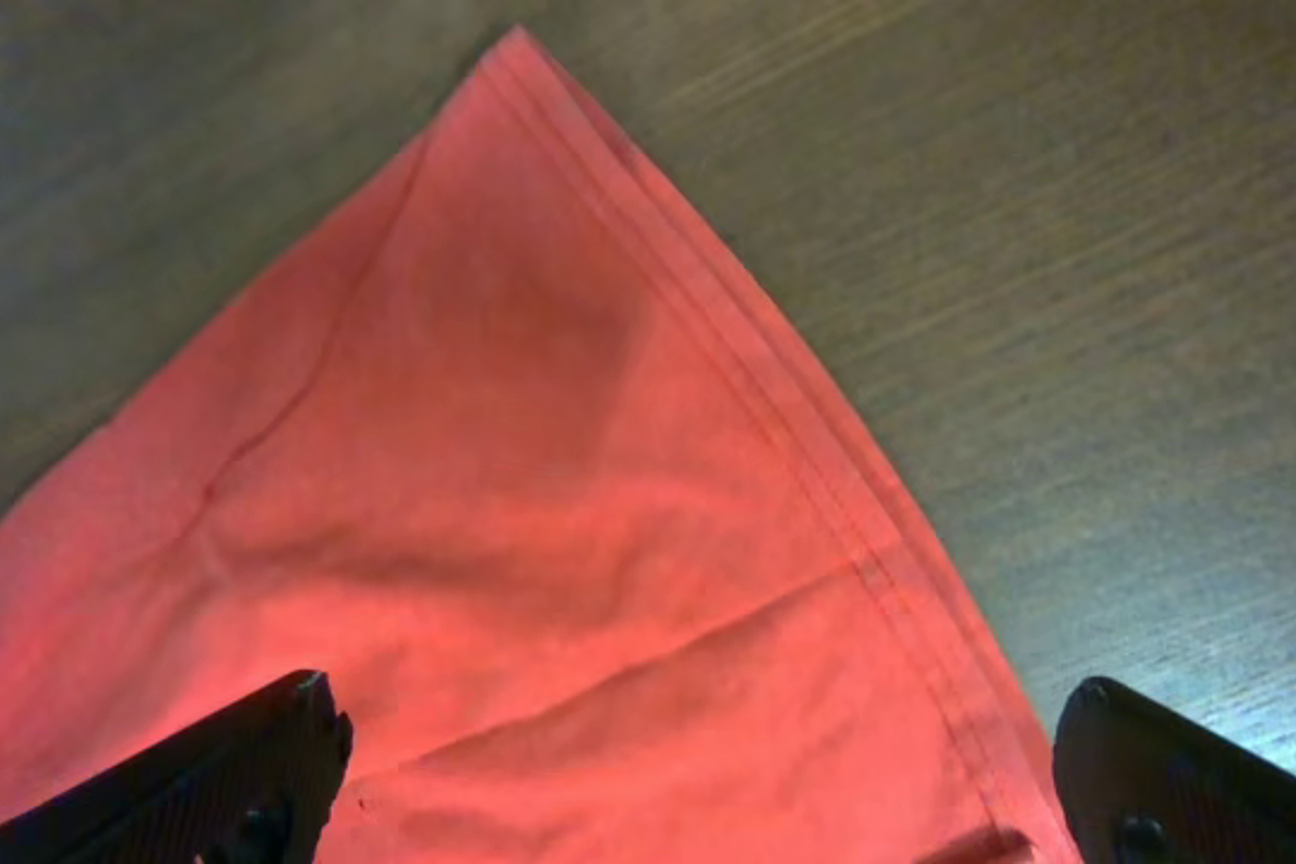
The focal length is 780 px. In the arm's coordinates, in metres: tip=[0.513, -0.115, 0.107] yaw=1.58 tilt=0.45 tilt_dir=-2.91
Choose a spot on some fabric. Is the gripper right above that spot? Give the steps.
Fabric: pixel (495, 481)
Where the gripper would land: (744, 566)
Gap right in the image ≈ -0.068 m
Gap up in the image ≈ 0.021 m
Image right, in the arm's axes = (cos(yaw), sin(yaw)) = (cos(1.58), sin(1.58)) = (-0.009, 1.000)
Image up, in the arm's axes = (-sin(yaw), cos(yaw)) = (-1.000, -0.009)
Move = gap right * image right + gap up * image up = -0.068 * (-0.009, 1.000) + 0.021 * (-1.000, -0.009) = (-0.020, -0.068) m
Goal = tip + move = (0.513, -0.115) + (-0.020, -0.068) = (0.493, -0.183) m
Distance to move = sqrt((-0.020)^2 + (-0.068)^2) = 0.071 m
Lined up (within 0.02 m)? 0.071 >= 0.02, so no
